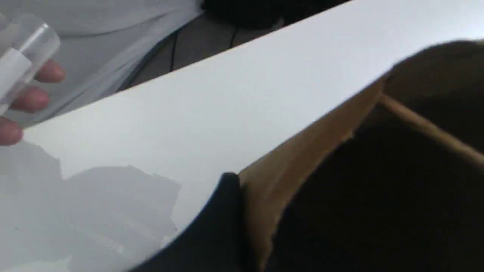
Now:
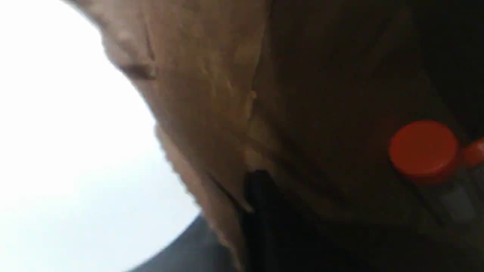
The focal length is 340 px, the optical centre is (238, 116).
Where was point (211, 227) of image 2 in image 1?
on the gripper
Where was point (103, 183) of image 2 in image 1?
out of view
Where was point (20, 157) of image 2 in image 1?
out of view
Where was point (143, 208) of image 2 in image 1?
out of view
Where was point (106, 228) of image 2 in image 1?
out of view
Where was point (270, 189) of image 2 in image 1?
on the gripper
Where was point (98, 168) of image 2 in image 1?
out of view
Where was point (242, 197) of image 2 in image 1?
on the gripper
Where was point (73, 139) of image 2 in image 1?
out of view
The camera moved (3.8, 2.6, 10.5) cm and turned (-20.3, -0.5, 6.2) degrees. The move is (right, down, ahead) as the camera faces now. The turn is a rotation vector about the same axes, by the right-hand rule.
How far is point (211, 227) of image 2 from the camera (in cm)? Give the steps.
Same point in image 1: it moves with the camera, so can't triangulate
Depth ≈ 8.1 cm
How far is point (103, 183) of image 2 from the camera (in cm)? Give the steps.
Same point in image 1: out of view, so can't triangulate
Depth ≈ 26.7 cm
